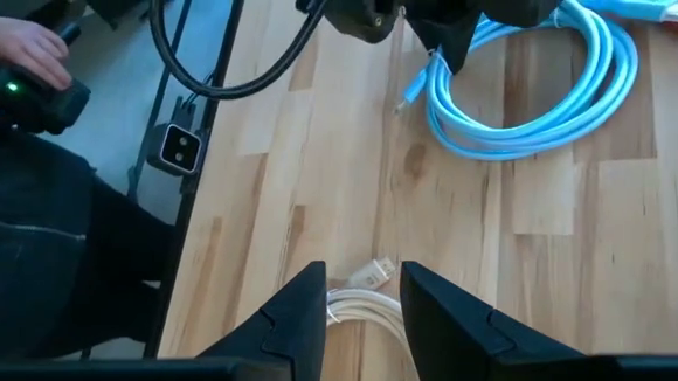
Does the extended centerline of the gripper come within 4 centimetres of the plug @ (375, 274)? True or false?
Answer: false
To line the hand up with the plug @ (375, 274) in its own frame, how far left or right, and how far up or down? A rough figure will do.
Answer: right 0.02 metres; down 0.09 metres
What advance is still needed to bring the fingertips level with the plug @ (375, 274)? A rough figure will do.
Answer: around 0.16 metres
